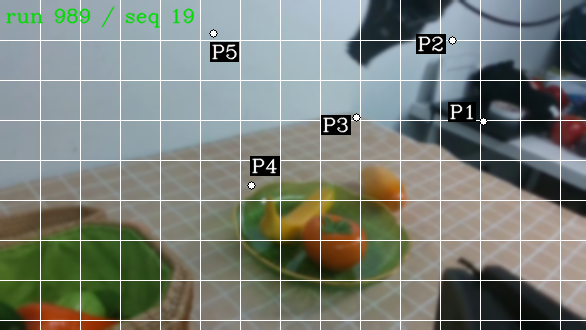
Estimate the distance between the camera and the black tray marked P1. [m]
1.41
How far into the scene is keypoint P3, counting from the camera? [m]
1.33
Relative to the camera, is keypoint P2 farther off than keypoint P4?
Yep
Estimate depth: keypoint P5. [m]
0.88
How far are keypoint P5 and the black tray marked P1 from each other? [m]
0.88
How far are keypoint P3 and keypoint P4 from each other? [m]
0.54
